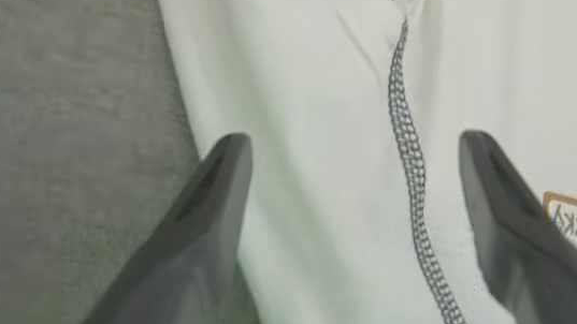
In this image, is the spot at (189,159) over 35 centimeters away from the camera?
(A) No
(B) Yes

A

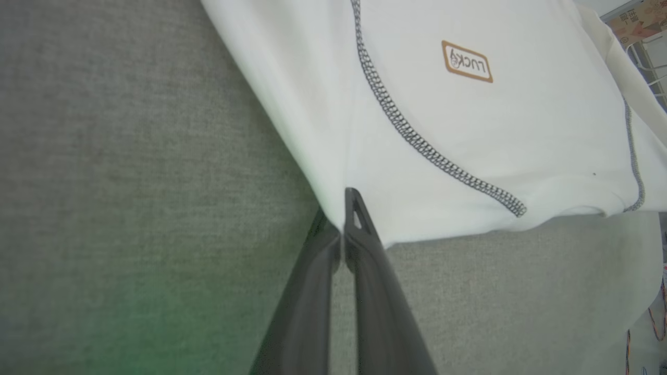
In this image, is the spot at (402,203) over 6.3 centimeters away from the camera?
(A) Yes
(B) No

A

